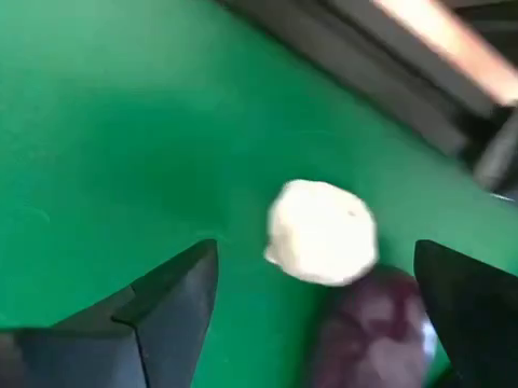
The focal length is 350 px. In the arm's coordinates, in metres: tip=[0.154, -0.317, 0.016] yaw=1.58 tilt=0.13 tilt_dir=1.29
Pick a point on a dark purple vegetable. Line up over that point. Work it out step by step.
Dark purple vegetable: pixel (377, 337)
Going straight down, the gripper lands at: (318, 254)
Gap right in the picture ≈ 0.022 m
Gap up in the picture ≈ -0.033 m
Picture right, in the arm's axes = (cos(yaw), sin(yaw)) = (cos(1.58), sin(1.58)) = (-0.009, 1.000)
Picture up, in the arm's axes = (-sin(yaw), cos(yaw)) = (-1.000, -0.009)
Move = gap right · picture right + gap up · picture up = 0.022 · (-0.009, 1.000) + (-0.033) · (-1.000, -0.009) = (0.033, 0.022) m
Target = tip + move = (0.154, -0.317) + (0.033, 0.022) = (0.187, -0.295) m
Distance to move = √(0.033² + 0.022²) = 0.040 m
Lined up already (within 0.02 m)? 0.040 ≥ 0.02, so no
